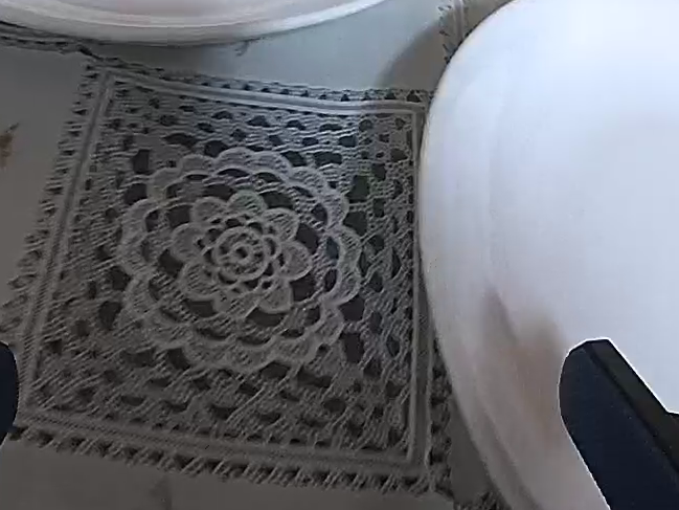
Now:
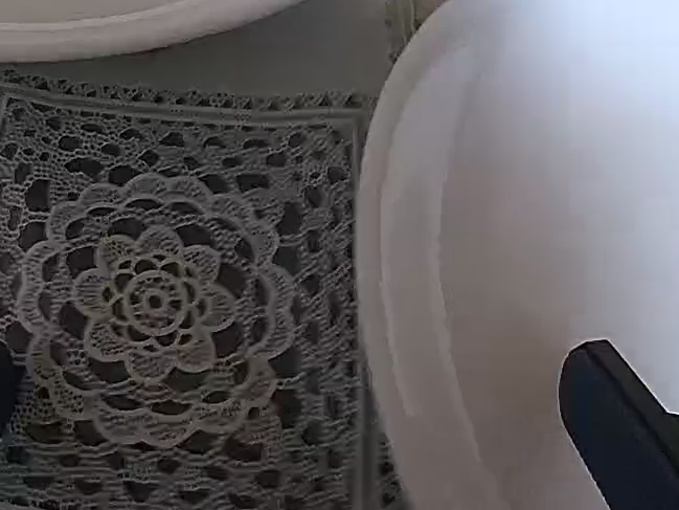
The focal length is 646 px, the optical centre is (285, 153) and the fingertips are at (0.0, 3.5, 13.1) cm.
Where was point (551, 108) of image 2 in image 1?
[582, 110]
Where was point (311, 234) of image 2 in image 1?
[376, 201]
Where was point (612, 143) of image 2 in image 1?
[635, 145]
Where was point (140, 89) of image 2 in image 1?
[230, 79]
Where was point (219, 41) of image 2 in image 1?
[296, 38]
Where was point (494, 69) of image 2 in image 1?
[530, 78]
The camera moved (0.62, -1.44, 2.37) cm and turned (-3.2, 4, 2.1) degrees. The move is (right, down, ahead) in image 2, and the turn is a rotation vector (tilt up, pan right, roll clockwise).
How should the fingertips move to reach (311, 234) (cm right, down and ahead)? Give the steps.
Match in image 1: (376, 201)
Lens distortion: small
With the camera's turn undone = (376, 201) rotated by (3.2, -4, -2.1) degrees = (331, 162)
Disparity in y = 162 - 234 = -72 px
Pixels from centre = 162 - 153 = 9 px
Depth = (focal length * move down - pixels from centre * move ahead) / disparity = (646 * (-1.44) - 9 * 2.37) / (-72) = (-930.24 - 21.33) / (-72) = -951.57 / (-72) = 13.2 cm
Right of the camera = (x - centre x) * depth / focal length = (311 - 285) * 13.2 / 646 = 0.5 cm
Down from the camera = (y - centre y) * depth / focal length = (234 - 153) * 13.2 / 646 = 1.7 cm
From the fingertips = (right, down, depth) - fingertips = (0.5, 1.7, 13.2) - (0.0, 3.5, 13.1) = (0.5, -1.8, 0.1) cm
Is that point where the fingertips would close? maybe
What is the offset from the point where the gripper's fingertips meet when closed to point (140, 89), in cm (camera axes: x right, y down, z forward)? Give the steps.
Match in image 1: (230, 79)
Lens distortion: small
With the camera's turn undone = (230, 79) rotated by (3.2, -4, -2.1) degrees = (180, 44)
Disparity in y = 44 - 89 = -45 px
Pixels from centre = 44 - 153 = -109 px
Depth = (focal length * move down - pixels from centre * move ahead) / disparity = (646 * (-1.44) - (-109) * 2.37) / (-45) = (-930.24 - (-258.33)) / (-45) = -671.91 / (-45) = 14.9 cm
Right of the camera = (x - centre x) * depth / focal length = (140 - 285) * 14.9 / 646 = -3.3 cm
Down from the camera = (y - centre y) * depth / focal length = (89 - 153) * 14.9 / 646 = -1.5 cm
From the fingertips = (right, down, depth) - fingertips = (-3.3, -1.5, 14.9) - (0.0, 3.5, 13.1) = (-3.3, -5.0, 1.8) cm
Is that point where the fingertips would close? no
